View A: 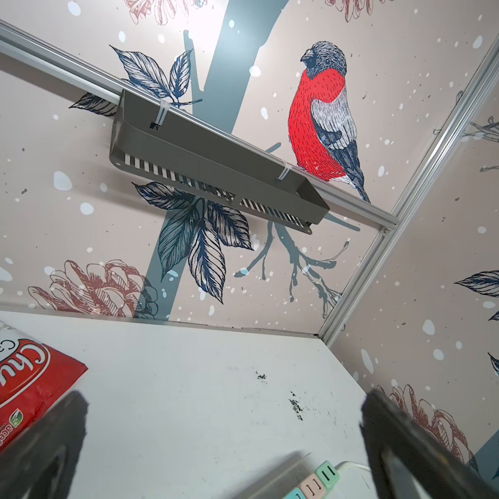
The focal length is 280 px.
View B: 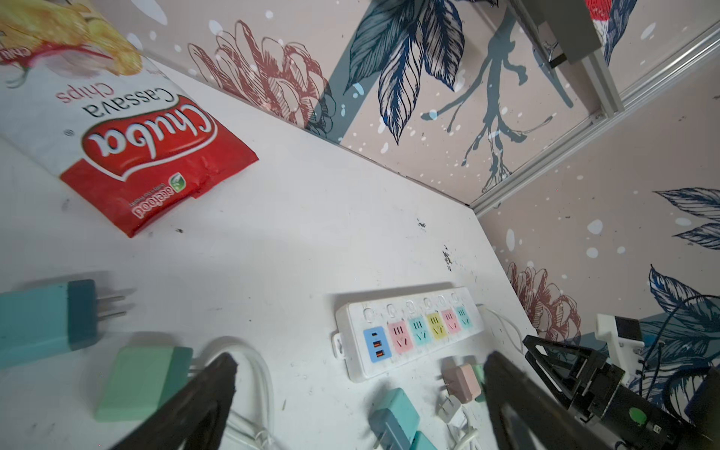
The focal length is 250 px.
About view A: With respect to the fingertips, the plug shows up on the right side of the frame.
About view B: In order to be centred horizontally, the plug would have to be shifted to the right.
